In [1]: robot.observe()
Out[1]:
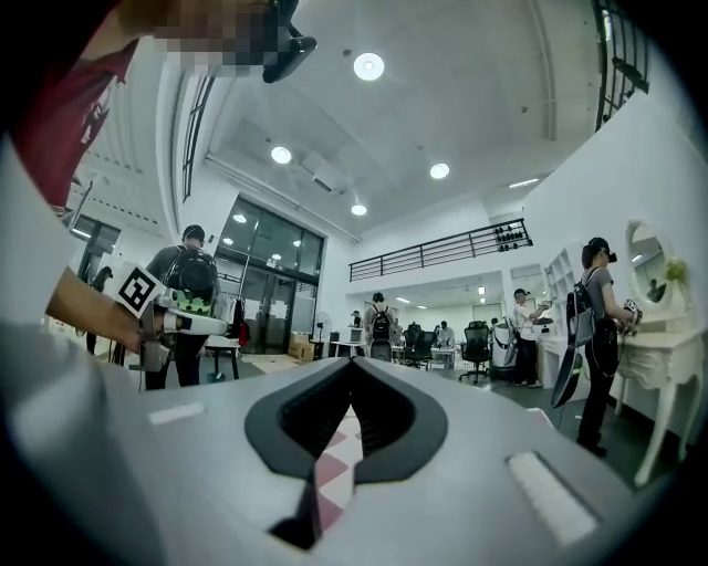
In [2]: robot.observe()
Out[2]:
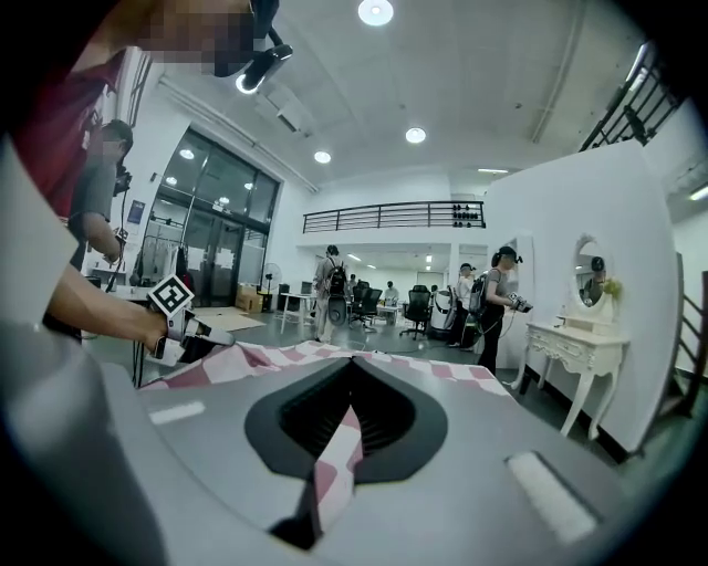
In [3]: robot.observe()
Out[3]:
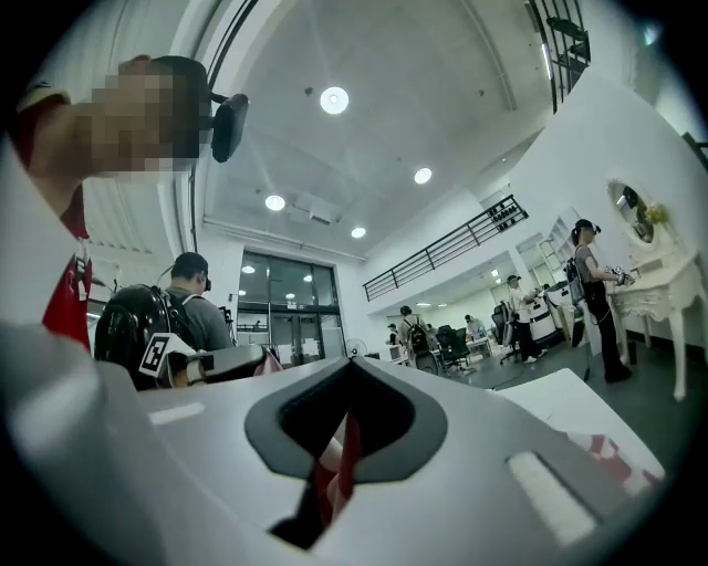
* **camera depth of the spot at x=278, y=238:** 5.32 m
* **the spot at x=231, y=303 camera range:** 3.85 m
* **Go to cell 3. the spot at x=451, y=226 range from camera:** 4.78 m
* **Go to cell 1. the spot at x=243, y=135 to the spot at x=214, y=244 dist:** 3.45 m
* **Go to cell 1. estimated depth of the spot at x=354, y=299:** 7.05 m
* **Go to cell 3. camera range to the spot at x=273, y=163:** 3.97 m
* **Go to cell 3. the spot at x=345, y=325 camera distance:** 5.96 m
